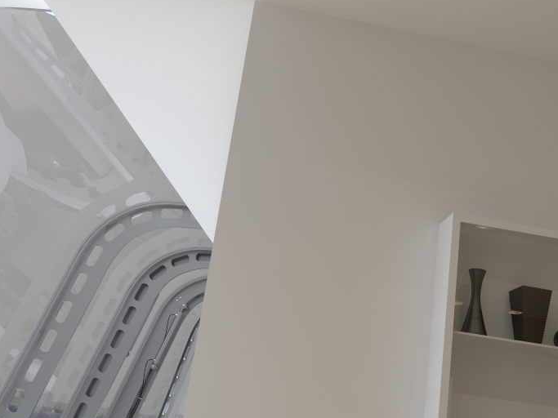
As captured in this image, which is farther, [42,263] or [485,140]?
[42,263]

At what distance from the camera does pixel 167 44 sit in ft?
11.8

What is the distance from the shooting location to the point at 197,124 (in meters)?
4.44

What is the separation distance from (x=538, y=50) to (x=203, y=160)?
2.47m

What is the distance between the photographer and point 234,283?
2.77 m

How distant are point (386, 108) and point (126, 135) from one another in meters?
3.05

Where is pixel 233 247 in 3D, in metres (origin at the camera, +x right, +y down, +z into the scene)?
(-0.18, 0.15, 2.81)

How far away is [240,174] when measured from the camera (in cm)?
290

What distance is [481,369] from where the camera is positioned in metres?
2.60

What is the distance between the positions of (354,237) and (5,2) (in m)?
2.21

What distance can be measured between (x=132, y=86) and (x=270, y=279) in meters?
1.79

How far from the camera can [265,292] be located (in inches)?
109

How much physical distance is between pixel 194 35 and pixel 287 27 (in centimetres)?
57

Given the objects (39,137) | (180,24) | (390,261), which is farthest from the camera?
(39,137)

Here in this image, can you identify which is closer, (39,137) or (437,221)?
(437,221)

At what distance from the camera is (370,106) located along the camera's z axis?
306 cm

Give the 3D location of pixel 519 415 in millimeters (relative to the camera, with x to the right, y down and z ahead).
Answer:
(871, 750, 2559)

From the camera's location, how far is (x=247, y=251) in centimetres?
281

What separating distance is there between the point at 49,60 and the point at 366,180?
2604 millimetres

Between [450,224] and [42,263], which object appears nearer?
[450,224]

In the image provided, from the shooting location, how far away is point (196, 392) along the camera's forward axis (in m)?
2.62

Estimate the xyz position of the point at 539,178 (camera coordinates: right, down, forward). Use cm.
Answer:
(111, -13, 305)

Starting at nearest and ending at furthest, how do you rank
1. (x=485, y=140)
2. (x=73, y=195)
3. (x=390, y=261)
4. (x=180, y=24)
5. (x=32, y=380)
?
(x=390, y=261), (x=485, y=140), (x=180, y=24), (x=73, y=195), (x=32, y=380)
